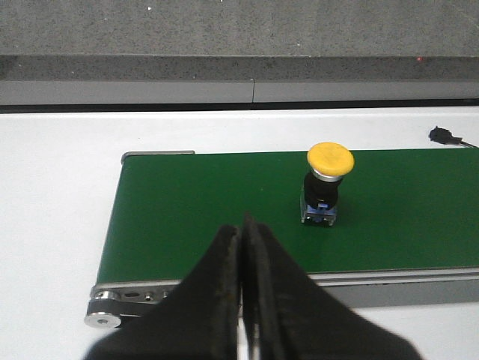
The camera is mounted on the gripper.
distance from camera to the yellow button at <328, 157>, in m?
about 0.296 m
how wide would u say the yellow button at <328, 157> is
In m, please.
about 0.036 m
